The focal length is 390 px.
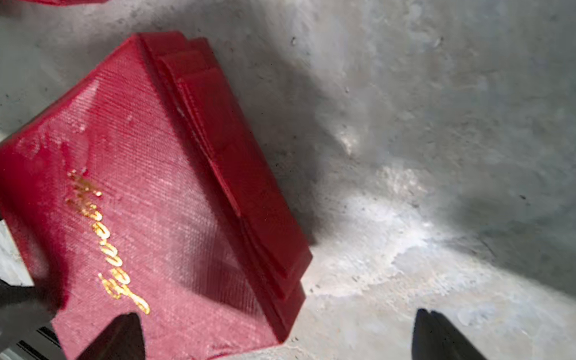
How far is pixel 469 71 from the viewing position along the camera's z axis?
9.8cm

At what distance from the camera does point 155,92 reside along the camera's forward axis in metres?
0.10

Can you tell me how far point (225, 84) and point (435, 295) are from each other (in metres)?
0.09

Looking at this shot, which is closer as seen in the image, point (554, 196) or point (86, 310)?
point (554, 196)

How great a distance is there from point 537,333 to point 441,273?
2.8 centimetres

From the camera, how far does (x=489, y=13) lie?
91mm

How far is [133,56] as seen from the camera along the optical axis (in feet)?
0.32

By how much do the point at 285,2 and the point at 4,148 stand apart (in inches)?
4.25

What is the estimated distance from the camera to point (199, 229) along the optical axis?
0.11 m

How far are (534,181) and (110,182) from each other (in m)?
0.12

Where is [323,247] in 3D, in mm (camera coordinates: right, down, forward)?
(12, 21, 140)

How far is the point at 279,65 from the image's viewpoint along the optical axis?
0.12 metres

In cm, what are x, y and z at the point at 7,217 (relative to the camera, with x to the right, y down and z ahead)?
(-10.3, 1.2, 14.0)

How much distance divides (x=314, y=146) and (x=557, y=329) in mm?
82

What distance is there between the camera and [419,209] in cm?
12.0

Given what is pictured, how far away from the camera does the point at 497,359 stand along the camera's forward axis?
13.0 centimetres

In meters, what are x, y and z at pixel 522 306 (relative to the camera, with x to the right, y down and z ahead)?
(0.066, 0.032, 0.120)

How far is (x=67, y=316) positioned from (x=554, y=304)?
0.505 feet

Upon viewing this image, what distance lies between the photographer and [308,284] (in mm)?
149

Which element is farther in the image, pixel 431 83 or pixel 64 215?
pixel 64 215

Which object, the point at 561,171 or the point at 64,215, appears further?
the point at 64,215
